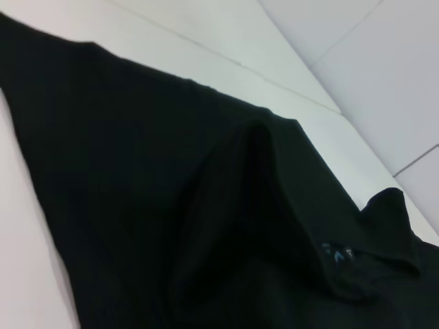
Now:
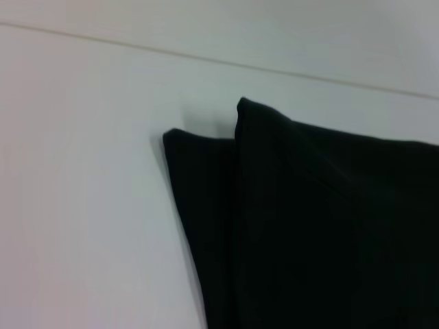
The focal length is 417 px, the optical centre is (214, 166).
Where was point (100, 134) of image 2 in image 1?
out of view
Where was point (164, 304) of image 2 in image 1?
out of view
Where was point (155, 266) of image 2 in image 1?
out of view
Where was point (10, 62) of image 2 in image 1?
out of view
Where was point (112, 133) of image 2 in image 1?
out of view
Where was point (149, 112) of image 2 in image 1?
out of view
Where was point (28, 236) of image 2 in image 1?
out of view
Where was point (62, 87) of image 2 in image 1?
out of view
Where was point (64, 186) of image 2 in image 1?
out of view
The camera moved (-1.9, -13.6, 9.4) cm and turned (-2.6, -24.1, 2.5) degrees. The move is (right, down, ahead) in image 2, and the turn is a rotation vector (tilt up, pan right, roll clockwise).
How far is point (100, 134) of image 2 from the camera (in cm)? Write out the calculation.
Match in image 1: out of view, so can't triangulate
Depth ≈ 26.7 cm
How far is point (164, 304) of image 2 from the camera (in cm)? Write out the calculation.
Match in image 1: out of view, so can't triangulate
Depth ≈ 21.2 cm
